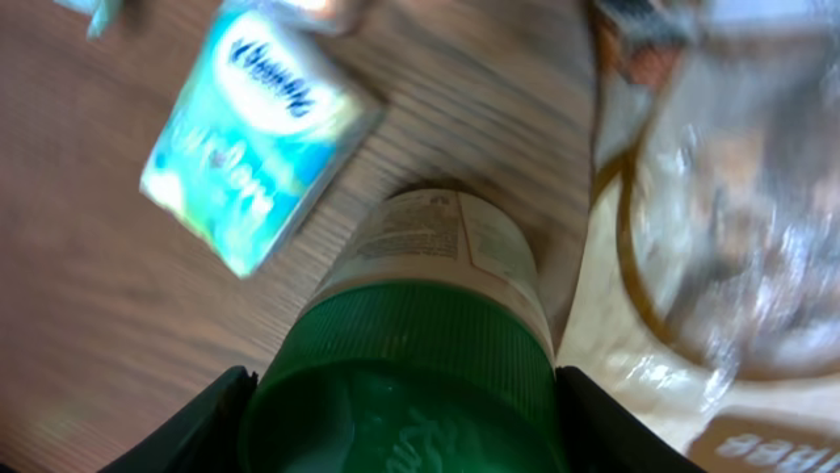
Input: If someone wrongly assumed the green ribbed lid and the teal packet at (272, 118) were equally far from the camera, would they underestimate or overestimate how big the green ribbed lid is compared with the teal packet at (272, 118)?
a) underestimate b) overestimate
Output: b
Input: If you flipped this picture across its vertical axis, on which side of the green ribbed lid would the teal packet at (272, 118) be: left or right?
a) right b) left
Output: a
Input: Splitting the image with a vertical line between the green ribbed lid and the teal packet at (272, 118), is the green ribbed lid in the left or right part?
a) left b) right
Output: b
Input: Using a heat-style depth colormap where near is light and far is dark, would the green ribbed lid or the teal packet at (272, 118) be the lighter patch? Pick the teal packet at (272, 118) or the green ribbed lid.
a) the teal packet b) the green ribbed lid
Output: b
